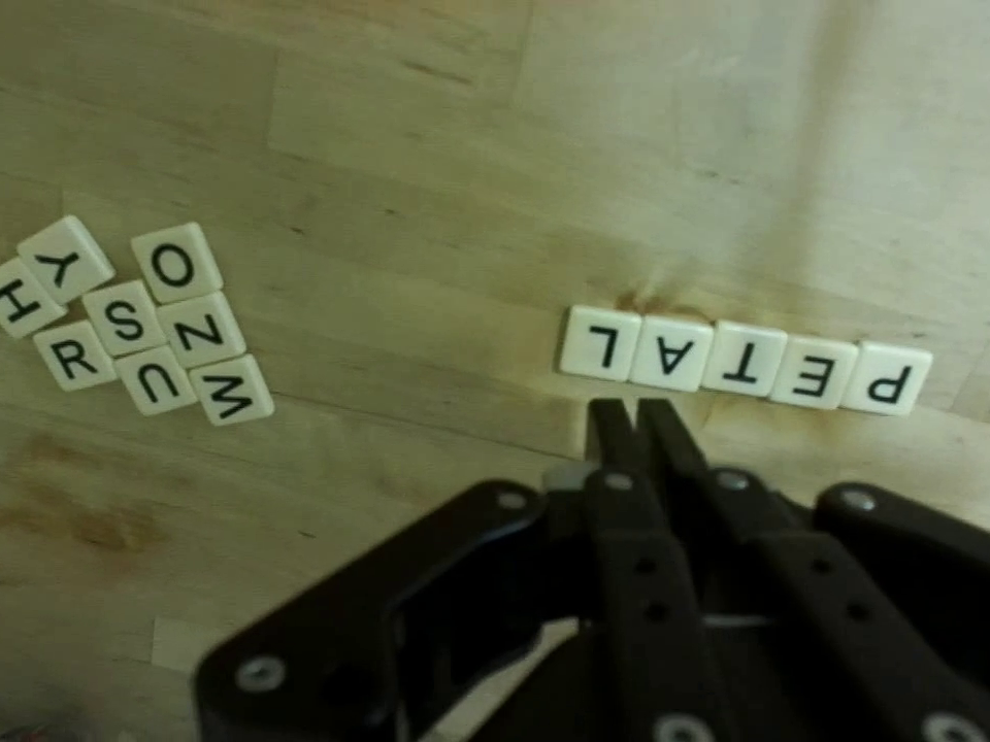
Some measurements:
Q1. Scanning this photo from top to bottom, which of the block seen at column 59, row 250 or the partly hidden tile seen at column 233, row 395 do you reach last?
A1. the partly hidden tile

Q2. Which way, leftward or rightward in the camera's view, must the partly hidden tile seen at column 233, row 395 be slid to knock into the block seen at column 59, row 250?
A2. leftward

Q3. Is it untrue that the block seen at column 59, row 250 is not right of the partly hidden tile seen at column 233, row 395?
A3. no

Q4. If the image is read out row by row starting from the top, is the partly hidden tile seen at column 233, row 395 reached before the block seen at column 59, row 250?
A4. no

